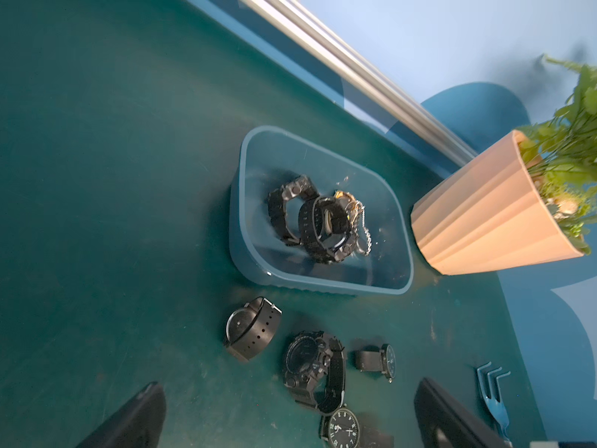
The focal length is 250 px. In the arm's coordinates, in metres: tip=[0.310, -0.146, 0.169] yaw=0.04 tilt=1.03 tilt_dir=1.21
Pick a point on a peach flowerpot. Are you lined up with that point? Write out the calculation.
Peach flowerpot: at (484, 224)
Going straight down, the gripper lands at: (192, 367)
Gap right in the image ≈ 0.358 m
Gap up in the image ≈ 0.172 m
Image right, in the arm's axes = (cos(yaw), sin(yaw)) = (cos(0.04), sin(0.04)) = (0.999, 0.040)
Image up, in the arm's axes = (-sin(yaw), cos(yaw)) = (-0.040, 0.999)
Move = gap right · image right + gap up · image up = 0.358 · (0.999, 0.040) + 0.172 · (-0.040, 0.999) = (0.351, 0.186) m
Target = tip + move = (0.310, -0.146) + (0.351, 0.186) = (0.661, 0.040) m
Length of the move = √(0.351² + 0.186²) = 0.397 m
Lined up (within 0.02 m)? 0.397 ≥ 0.02, so no
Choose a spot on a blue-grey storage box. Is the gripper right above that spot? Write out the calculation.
Blue-grey storage box: at (278, 156)
Going straight down, the gripper lands at: (192, 367)
Gap right in the image ≈ 0.053 m
Gap up in the image ≈ 0.207 m
Image right, in the arm's axes = (cos(yaw), sin(yaw)) = (cos(0.04), sin(0.04)) = (0.999, 0.040)
Image up, in the arm's axes = (-sin(yaw), cos(yaw)) = (-0.040, 0.999)
Move = gap right · image right + gap up · image up = 0.053 · (0.999, 0.040) + 0.207 · (-0.040, 0.999) = (0.045, 0.209) m
Target = tip + move = (0.310, -0.146) + (0.045, 0.209) = (0.355, 0.063) m
Length of the move = √(0.045² + 0.209²) = 0.214 m
Lined up (within 0.02 m)? 0.214 ≥ 0.02, so no
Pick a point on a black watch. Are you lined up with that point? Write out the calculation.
Black watch: at (315, 357)
Going straight down, the gripper lands at: (192, 367)
Gap right in the image ≈ 0.097 m
Gap up in the image ≈ 0.007 m
Image right, in the arm's axes = (cos(yaw), sin(yaw)) = (cos(0.04), sin(0.04)) = (0.999, 0.040)
Image up, in the arm's axes = (-sin(yaw), cos(yaw)) = (-0.040, 0.999)
Move = gap right · image right + gap up · image up = 0.097 · (0.999, 0.040) + 0.007 · (-0.040, 0.999) = (0.097, 0.011) m
Target = tip + move = (0.310, -0.146) + (0.097, 0.011) = (0.407, -0.135) m
Length of the move = √(0.097² + 0.011²) = 0.098 m
Lined up (within 0.02 m)? 0.098 ≥ 0.02, so no
